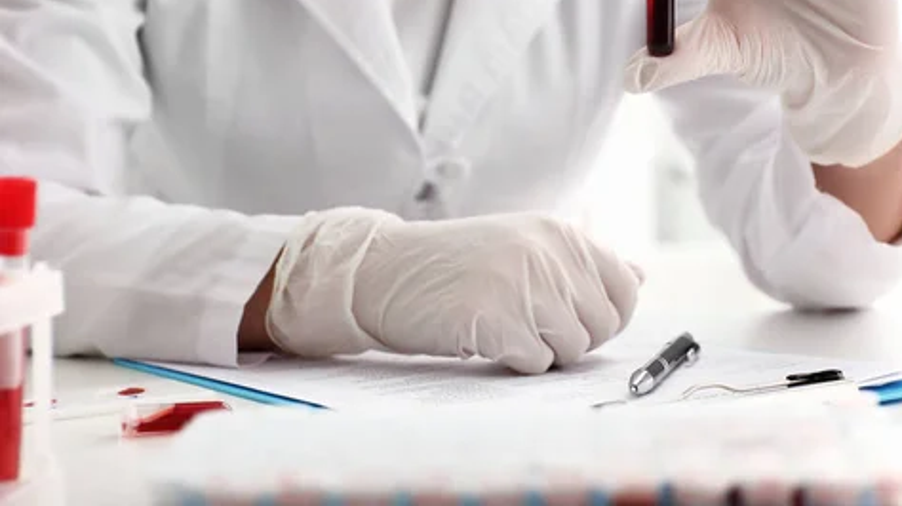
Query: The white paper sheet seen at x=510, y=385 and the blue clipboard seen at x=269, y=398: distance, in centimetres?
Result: 8.9
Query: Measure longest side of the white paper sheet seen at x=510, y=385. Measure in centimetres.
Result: 26.9
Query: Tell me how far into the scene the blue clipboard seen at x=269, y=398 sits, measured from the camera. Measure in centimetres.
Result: 68.5
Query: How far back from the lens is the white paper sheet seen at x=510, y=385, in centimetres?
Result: 70.8
